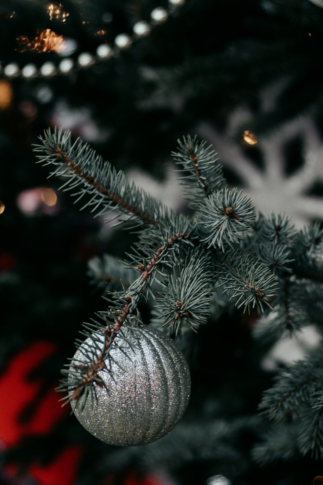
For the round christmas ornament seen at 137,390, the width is 80 mm.
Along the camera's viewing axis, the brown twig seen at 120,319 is 309 mm out.
